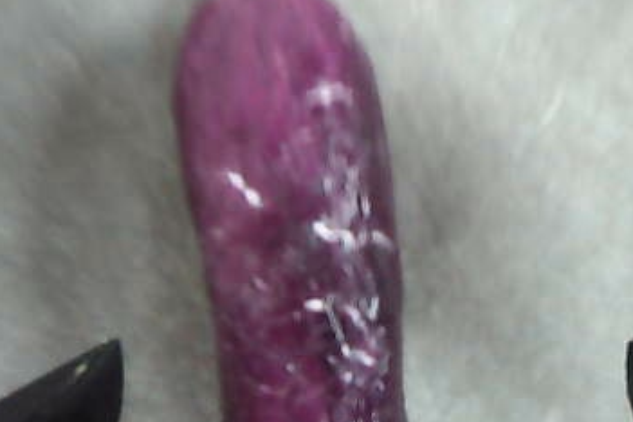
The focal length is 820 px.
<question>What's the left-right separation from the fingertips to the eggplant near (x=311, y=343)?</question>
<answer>1.1cm to the left</answer>
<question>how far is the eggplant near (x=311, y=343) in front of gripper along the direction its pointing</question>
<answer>about 0.7cm</answer>
